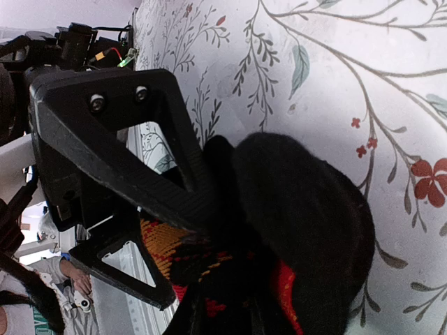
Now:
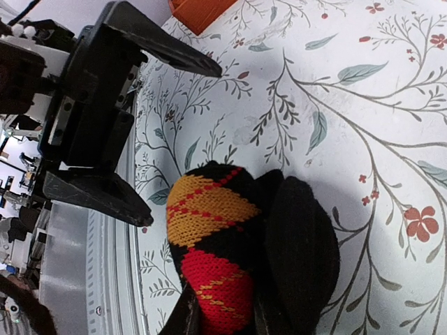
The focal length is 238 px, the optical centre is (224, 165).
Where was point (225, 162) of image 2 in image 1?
[212, 119]
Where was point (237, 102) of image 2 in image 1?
[218, 51]
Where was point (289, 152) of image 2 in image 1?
[271, 98]
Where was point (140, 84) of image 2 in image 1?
[136, 52]
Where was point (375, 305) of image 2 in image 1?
[375, 284]
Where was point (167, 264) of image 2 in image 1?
hidden
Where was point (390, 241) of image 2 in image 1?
[394, 205]
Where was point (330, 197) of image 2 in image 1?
[319, 149]
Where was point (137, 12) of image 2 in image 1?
moved
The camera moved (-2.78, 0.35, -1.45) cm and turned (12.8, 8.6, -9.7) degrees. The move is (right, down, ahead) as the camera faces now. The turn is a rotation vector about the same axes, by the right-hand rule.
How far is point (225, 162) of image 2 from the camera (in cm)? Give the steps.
Same point in image 1: (212, 119)
Lens distortion: small
With the camera's turn undone = (212, 119) rotated by (-12.8, -8.6, 9.7) degrees = (180, 168)
Parallax in x = 180 − 225 = -45 px
Pixels from centre = 180 − 224 = -44 px
Depth = (focal length × move right − pixels from centre × move ahead) / parallax = (238 × (-2.78) − (-44) × (-1.45)) / (-45) = (-661.64 − 63.8) / (-45) = -725.44 / (-45) = 16.1 cm
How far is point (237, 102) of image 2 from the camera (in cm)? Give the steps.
Same point in image 1: (218, 51)
Lens distortion: too large to triangulate
Depth ≈ 17.8 cm
